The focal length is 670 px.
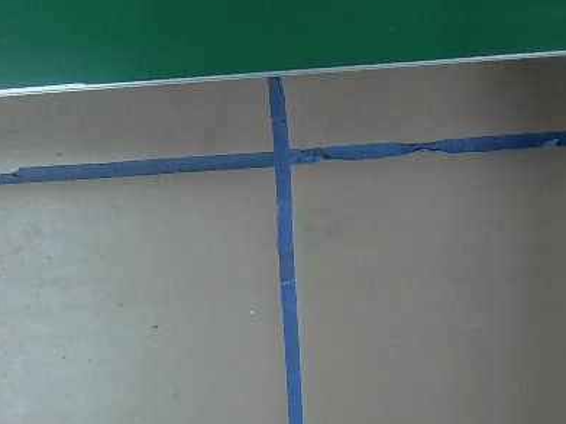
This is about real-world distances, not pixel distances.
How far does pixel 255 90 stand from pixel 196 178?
0.071 m

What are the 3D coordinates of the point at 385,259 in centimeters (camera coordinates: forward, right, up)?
(46.8, 7.1, -3.3)

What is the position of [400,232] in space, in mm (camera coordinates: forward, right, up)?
(466, 81, -14)

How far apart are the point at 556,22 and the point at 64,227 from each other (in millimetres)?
330

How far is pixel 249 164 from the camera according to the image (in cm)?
45.6

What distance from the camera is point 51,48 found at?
367 millimetres

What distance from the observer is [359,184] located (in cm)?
46.1

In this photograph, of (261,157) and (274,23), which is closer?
(274,23)

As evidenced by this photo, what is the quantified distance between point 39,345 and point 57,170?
0.125 m

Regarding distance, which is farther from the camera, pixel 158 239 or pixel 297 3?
pixel 158 239

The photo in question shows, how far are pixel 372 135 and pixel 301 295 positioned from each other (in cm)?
12.0

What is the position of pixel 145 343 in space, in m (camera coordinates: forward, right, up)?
(0.466, -0.097, -0.093)

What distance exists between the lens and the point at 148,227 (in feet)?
1.499

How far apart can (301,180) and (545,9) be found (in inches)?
6.95

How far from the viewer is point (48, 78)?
36.8 cm

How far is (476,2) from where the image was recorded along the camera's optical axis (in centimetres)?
37.9

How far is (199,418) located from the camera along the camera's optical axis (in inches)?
18.66

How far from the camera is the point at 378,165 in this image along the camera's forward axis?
0.460m

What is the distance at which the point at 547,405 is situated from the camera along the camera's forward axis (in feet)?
1.592

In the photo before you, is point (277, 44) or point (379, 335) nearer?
point (277, 44)

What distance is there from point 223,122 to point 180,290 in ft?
0.392
